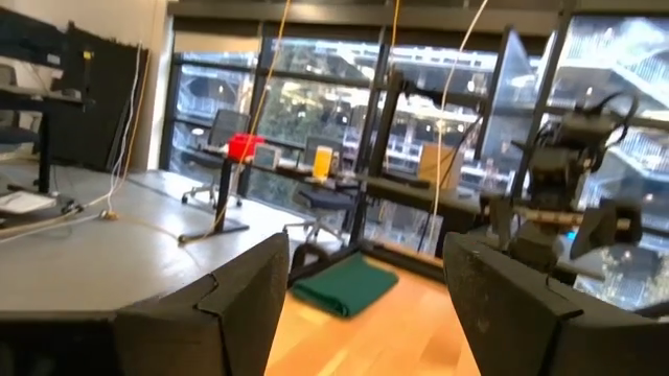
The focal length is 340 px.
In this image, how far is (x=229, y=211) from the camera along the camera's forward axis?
3.257 metres

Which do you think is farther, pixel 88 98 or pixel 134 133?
pixel 134 133

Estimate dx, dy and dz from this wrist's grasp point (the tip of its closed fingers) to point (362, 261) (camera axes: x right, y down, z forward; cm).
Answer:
(4.4, 13.5, 63.5)

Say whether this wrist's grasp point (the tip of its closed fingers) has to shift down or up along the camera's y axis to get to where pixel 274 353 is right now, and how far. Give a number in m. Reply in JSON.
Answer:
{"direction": "down", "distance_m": 0.180}

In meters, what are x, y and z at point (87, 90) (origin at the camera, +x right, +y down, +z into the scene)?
(-2.009, -0.813, 2.688)

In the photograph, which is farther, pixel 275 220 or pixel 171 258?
pixel 275 220

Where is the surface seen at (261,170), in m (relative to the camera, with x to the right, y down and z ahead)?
(-0.484, -0.133, 2.170)

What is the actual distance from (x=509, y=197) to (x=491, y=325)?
1.489 ft

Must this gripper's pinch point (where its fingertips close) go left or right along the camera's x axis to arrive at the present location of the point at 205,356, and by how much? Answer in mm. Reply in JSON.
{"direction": "left", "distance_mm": 32}

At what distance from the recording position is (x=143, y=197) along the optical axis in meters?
3.161

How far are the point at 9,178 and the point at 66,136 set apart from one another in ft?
2.345

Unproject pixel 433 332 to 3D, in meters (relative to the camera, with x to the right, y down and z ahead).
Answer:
(0.154, 0.227, 0.542)

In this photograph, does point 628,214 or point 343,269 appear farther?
point 343,269

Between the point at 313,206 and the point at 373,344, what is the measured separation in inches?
85.49

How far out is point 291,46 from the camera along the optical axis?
3408 millimetres

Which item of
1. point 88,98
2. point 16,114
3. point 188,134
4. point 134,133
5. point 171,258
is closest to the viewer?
point 171,258

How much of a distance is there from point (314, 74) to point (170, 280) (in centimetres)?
231.0

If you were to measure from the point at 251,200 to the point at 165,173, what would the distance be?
1250 mm

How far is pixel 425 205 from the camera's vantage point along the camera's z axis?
1.131 metres

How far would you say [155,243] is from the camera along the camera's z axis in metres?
2.300

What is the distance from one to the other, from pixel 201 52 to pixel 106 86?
1008 millimetres

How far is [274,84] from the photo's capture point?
3.503 m

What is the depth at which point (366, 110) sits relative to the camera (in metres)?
3.188

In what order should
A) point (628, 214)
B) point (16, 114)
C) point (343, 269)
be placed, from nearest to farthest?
point (628, 214)
point (343, 269)
point (16, 114)

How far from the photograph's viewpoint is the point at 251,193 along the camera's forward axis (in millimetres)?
3649

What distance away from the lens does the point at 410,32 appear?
2.921 meters

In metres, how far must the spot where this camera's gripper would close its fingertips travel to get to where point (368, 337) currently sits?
0.430
